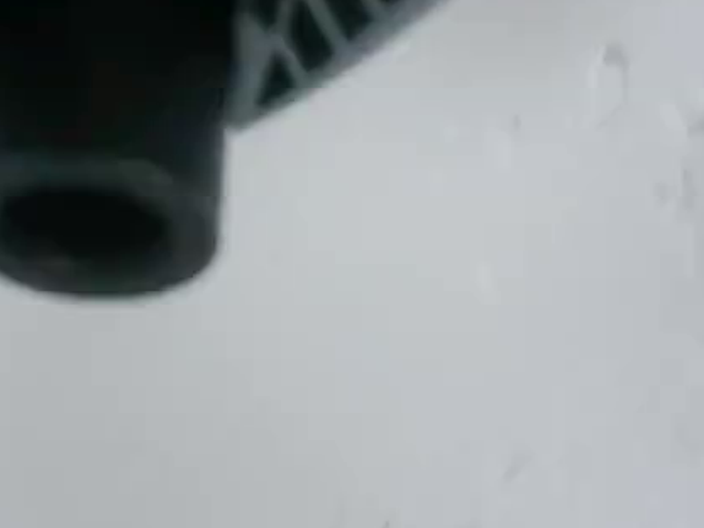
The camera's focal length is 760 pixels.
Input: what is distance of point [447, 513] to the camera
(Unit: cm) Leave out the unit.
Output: 28.7
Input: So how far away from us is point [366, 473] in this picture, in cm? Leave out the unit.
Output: 28.2
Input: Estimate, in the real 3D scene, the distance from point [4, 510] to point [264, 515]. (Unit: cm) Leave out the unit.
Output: 8.8
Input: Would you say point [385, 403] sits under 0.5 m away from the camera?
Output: yes
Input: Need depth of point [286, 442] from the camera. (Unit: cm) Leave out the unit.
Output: 27.8
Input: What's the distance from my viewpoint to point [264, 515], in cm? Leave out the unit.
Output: 27.0
